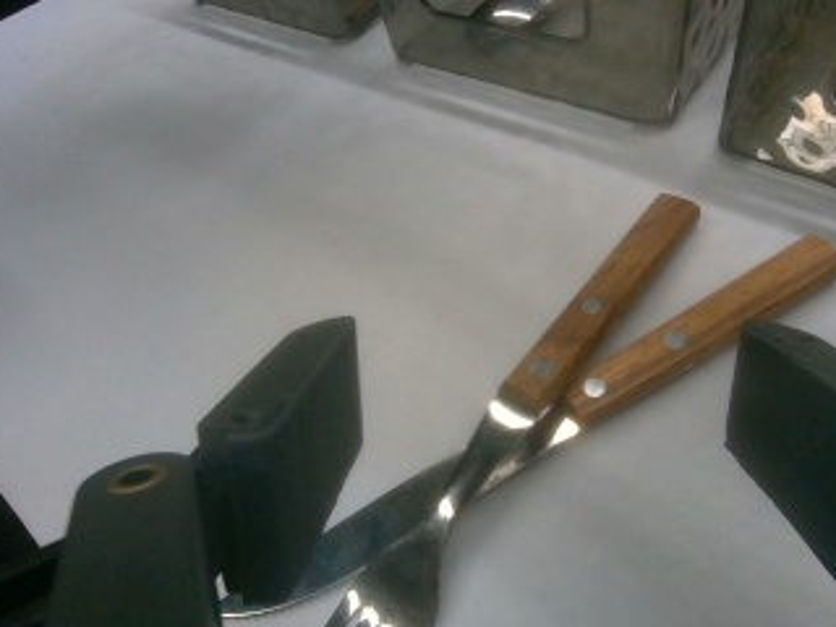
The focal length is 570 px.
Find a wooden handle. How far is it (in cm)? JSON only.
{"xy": [534, 385], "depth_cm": 14.9}
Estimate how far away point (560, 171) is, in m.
0.23
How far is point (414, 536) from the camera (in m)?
0.15
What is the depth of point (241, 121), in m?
0.28
